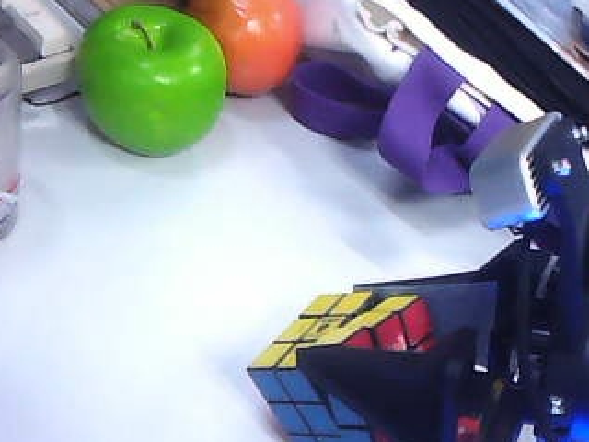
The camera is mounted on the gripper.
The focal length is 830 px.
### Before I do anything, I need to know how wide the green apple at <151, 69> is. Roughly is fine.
Approximately 8 centimetres

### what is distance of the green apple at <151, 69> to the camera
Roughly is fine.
Approximately 44 centimetres

